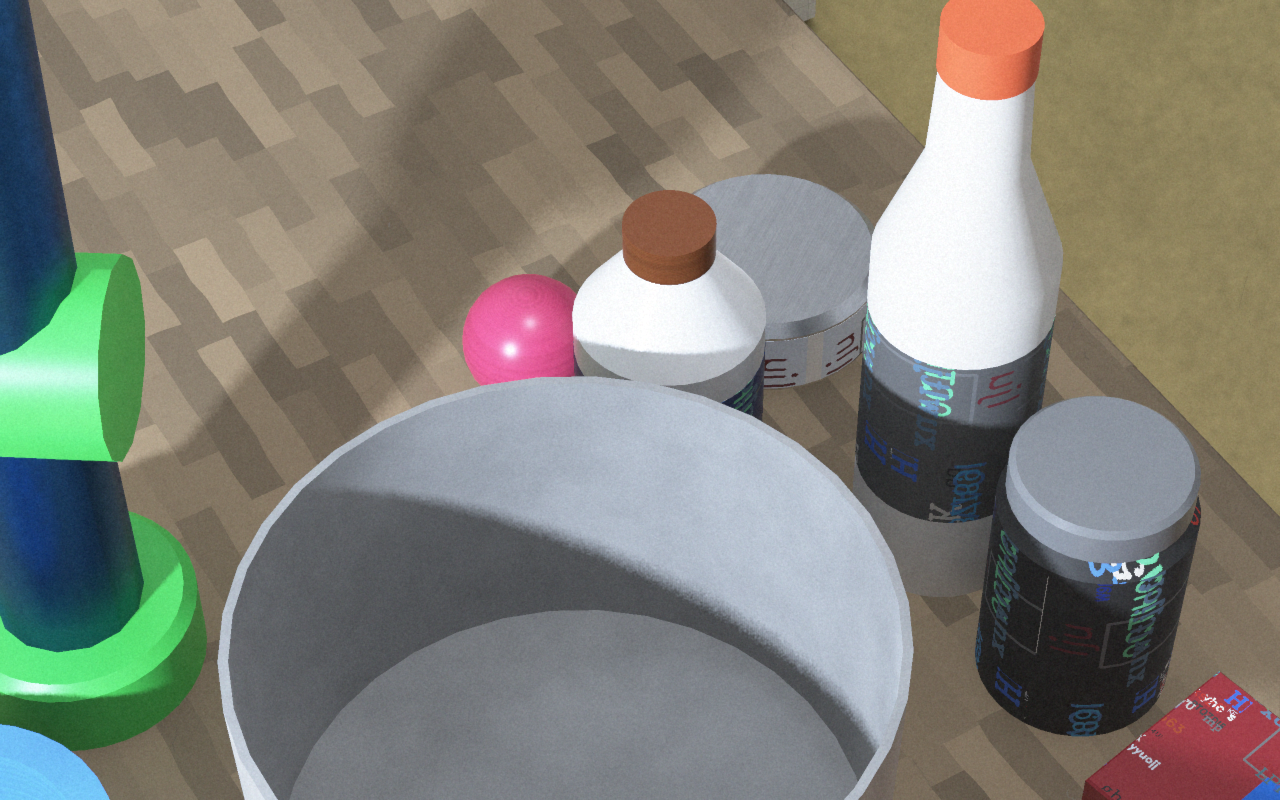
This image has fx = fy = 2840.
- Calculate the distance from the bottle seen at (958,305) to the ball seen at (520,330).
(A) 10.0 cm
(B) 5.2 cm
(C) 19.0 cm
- (C) 19.0 cm
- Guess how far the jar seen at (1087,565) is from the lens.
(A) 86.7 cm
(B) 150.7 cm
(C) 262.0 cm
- (A) 86.7 cm
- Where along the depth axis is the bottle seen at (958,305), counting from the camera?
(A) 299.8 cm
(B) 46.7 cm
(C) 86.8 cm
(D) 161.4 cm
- (C) 86.8 cm
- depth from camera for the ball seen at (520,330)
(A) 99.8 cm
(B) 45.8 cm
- (A) 99.8 cm
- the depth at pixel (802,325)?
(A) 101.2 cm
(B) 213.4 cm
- (A) 101.2 cm
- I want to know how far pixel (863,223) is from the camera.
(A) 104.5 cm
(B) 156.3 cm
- (A) 104.5 cm
